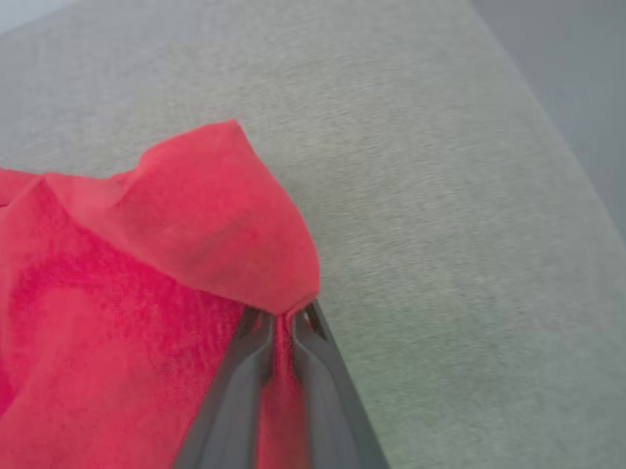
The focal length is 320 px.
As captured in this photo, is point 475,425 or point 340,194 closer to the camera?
point 475,425

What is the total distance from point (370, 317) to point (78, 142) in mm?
222

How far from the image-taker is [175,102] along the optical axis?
21.8 cm

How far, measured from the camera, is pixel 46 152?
20.7 centimetres

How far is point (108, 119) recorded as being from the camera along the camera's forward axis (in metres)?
0.215

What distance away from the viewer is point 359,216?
19.1cm

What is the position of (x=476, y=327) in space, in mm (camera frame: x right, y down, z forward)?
(82, 47, 167)

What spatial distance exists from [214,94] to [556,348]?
247 mm

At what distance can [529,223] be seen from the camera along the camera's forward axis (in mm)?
182

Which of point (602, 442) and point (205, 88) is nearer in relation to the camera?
point (602, 442)

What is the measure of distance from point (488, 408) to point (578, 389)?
0.044 m

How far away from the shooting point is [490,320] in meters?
0.168

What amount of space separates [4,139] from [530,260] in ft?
1.156

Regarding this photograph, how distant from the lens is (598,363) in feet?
0.523

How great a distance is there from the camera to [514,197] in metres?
0.187

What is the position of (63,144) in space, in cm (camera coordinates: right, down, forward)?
(-17.3, -6.3, 20.9)
